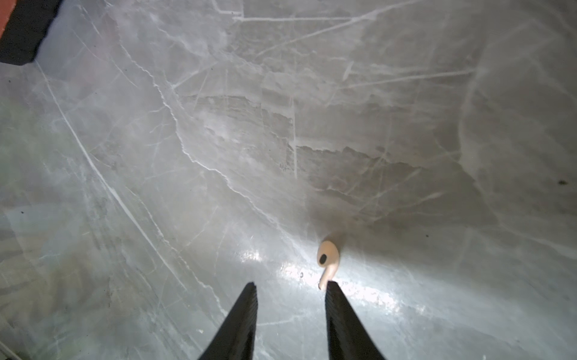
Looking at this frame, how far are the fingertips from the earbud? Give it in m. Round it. 0.04
